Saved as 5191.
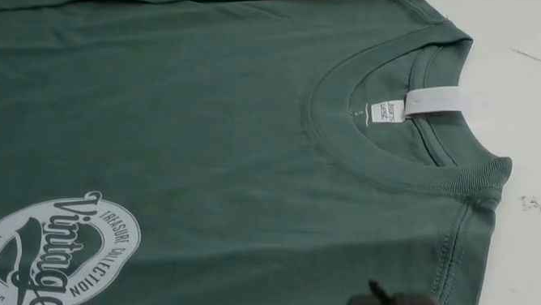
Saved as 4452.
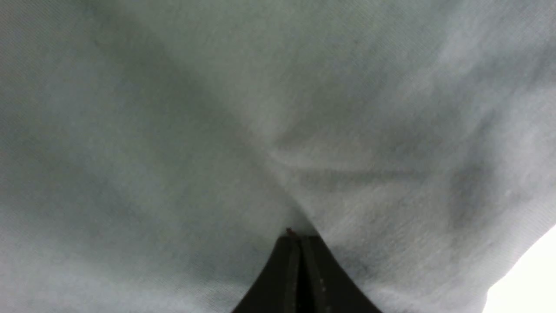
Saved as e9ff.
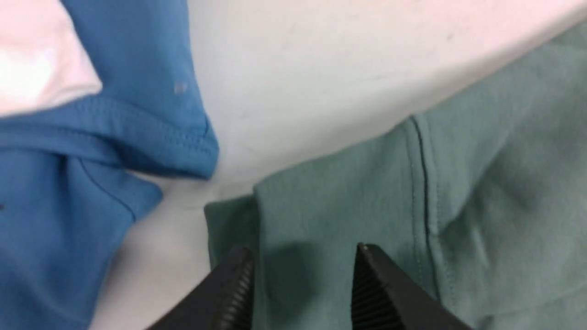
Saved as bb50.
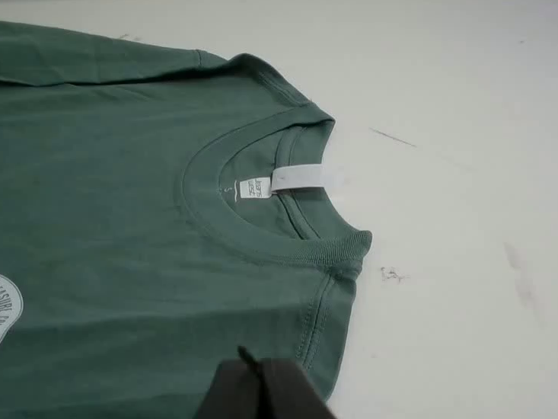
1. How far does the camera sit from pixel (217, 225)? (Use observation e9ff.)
It's roughly 0.150 m from the lens.
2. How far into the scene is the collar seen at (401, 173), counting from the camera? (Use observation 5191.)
0.427 m.
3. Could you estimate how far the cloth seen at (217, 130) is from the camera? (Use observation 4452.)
Approximately 0.106 m.
